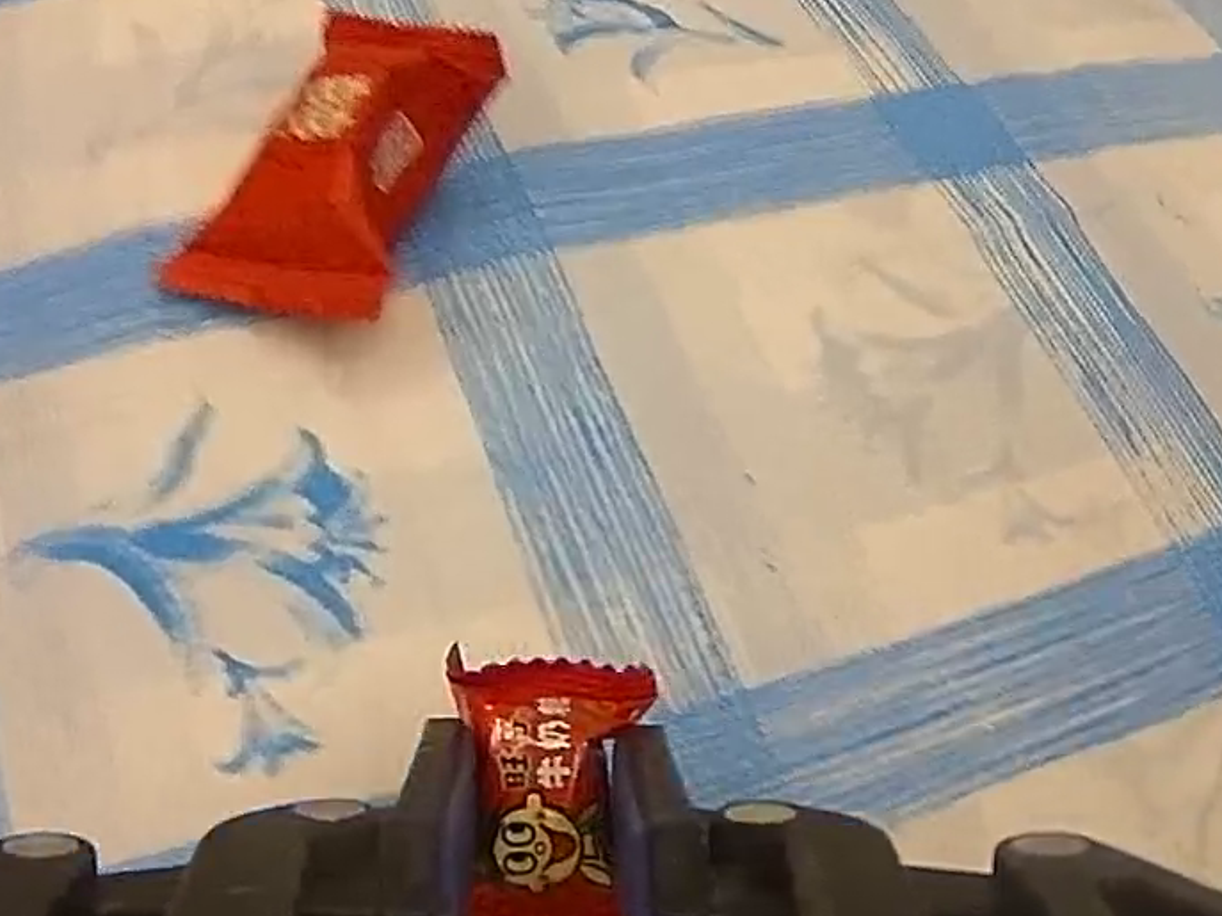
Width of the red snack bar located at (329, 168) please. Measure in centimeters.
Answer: ~3.3 cm
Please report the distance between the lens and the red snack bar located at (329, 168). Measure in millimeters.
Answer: ~223 mm
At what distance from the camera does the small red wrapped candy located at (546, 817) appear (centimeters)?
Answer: ~14.4 cm
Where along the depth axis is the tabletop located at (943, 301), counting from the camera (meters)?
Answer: ~0.249 m
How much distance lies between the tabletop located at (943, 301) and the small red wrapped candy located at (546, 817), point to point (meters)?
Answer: ~0.147 m
